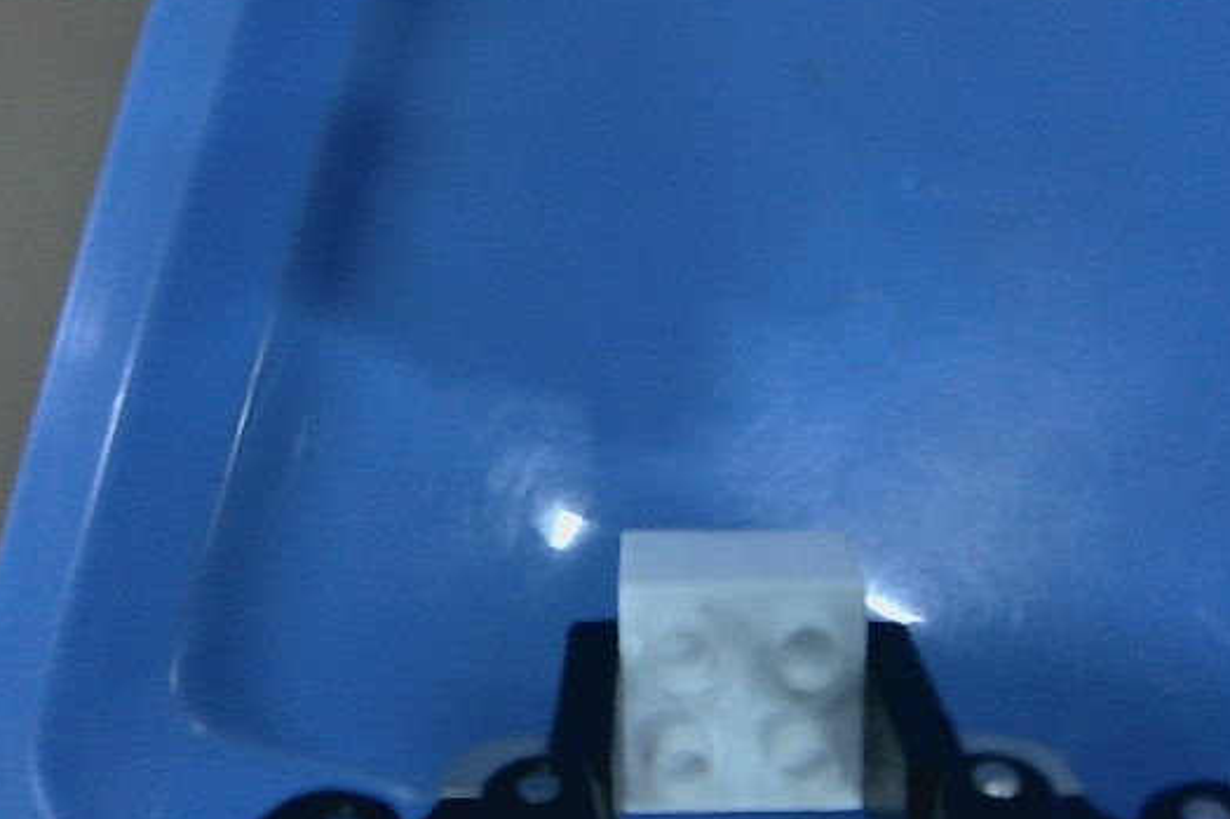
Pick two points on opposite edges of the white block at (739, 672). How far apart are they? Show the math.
Actual size ≈ 3.2 cm
Edge pixels: (617, 671), (863, 674)
Size in pixels = √((863 − 617)² + (674 − 671)²) = 246 px
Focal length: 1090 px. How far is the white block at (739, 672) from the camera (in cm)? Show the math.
Distance = focal length × actual size ÷ size in pixels = 1090 × 3.2 ÷ 246 = 14.2 cm
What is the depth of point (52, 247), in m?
0.20
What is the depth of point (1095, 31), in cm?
20.0
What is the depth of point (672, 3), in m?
0.20
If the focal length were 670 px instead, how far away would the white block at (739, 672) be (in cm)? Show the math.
Distance = focal length × actual size ÷ size in pixels = 670 × 3.2 ÷ 246 = 8.7 cm
